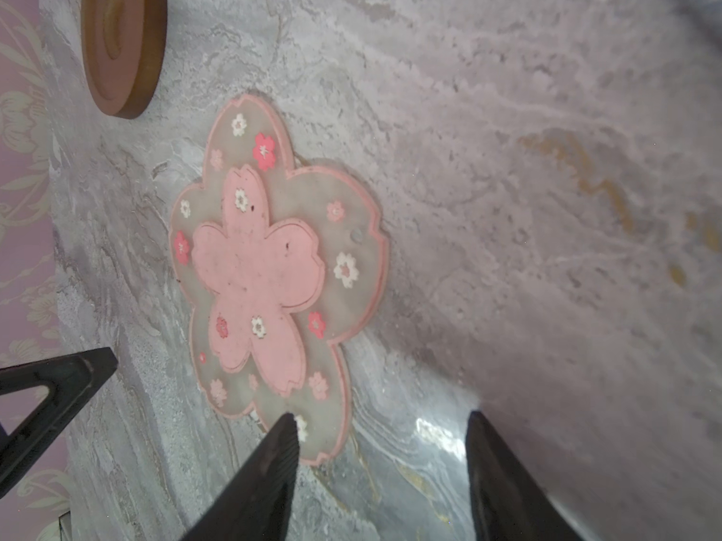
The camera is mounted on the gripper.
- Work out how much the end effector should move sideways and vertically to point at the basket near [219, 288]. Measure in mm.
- The camera can't see the basket from here.
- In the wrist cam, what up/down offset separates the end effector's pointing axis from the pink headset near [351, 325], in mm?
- This image doesn't seem to have a pink headset in it.
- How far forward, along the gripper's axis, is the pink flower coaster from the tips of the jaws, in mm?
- 69 mm
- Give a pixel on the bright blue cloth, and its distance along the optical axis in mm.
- This image doesn't seem to have a bright blue cloth in it.
